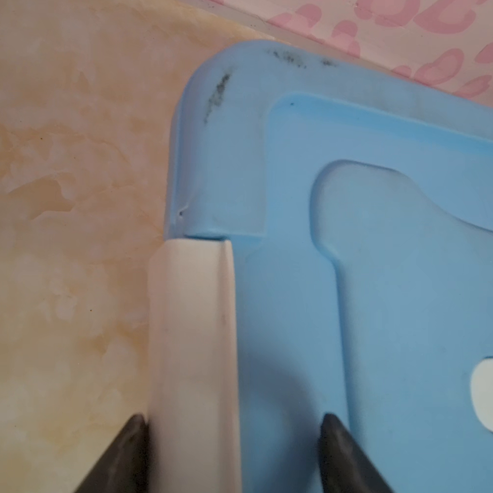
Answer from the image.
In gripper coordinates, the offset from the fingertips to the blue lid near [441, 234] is 8.6 centimeters to the right, 3.2 centimeters up and 5.8 centimeters forward.
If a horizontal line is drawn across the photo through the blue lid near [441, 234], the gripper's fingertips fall below it.
